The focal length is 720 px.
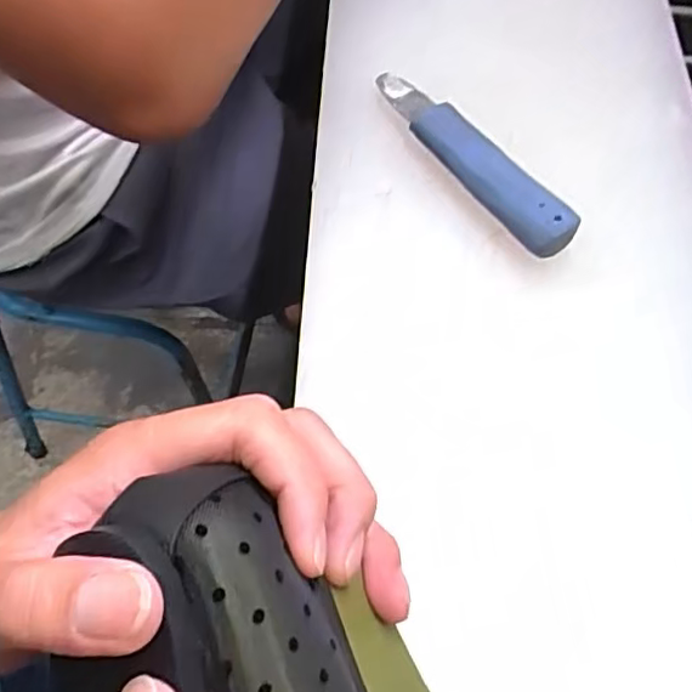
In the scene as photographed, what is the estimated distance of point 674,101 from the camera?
51.2 centimetres

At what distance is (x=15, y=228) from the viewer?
55.0cm

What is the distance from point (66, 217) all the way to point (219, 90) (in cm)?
24.2

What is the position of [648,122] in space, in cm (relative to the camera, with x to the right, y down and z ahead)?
(22.0, -16.2, 51.9)

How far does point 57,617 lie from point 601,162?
1.606 ft

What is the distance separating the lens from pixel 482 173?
0.389 meters

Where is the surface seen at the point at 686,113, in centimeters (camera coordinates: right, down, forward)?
(24.3, -16.6, 51.2)

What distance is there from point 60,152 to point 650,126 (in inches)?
16.90

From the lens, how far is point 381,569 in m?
0.249

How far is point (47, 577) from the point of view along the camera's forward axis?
0.180 metres

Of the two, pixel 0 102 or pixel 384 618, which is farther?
pixel 0 102

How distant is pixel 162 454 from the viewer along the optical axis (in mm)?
229

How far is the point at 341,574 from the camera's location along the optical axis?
230 mm

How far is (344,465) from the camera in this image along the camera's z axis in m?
0.245

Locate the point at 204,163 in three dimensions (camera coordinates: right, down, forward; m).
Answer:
(-0.120, -0.155, 0.607)

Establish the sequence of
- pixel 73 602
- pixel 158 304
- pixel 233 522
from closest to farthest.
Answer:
pixel 73 602 < pixel 233 522 < pixel 158 304

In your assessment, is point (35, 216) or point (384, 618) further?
point (35, 216)

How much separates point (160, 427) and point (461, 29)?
1.322ft

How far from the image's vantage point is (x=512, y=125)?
537 millimetres

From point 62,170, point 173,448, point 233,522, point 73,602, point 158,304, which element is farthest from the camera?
point 158,304

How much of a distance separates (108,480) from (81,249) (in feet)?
1.293

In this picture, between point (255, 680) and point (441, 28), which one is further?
point (441, 28)
